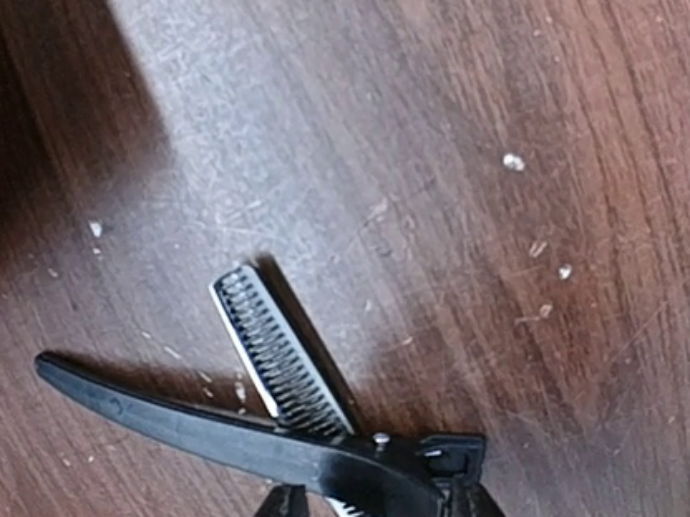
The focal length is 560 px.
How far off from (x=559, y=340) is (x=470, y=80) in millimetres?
50

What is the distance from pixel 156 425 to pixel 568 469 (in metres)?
0.09

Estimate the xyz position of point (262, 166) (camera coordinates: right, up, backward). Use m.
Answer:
(-0.015, 0.017, -0.104)

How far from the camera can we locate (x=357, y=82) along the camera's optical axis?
0.09 metres

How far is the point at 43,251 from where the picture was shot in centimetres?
12.7

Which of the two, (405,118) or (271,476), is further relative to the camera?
(271,476)

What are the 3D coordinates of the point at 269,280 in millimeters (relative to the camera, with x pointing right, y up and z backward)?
(-15, -4, -111)

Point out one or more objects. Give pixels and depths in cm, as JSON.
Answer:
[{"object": "black hair clip", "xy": [211, 420], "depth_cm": 11.7}]

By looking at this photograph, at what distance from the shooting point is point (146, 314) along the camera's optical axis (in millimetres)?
122

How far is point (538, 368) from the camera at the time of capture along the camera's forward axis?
0.10m

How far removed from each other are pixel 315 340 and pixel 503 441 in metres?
0.04

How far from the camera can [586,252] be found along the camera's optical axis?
92 mm

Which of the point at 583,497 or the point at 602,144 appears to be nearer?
the point at 602,144

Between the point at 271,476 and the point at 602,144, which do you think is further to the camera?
the point at 271,476

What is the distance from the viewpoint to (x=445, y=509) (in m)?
0.10

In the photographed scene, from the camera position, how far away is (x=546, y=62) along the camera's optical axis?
0.09 m

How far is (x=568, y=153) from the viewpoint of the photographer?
3.46 inches

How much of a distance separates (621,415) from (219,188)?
0.09 m
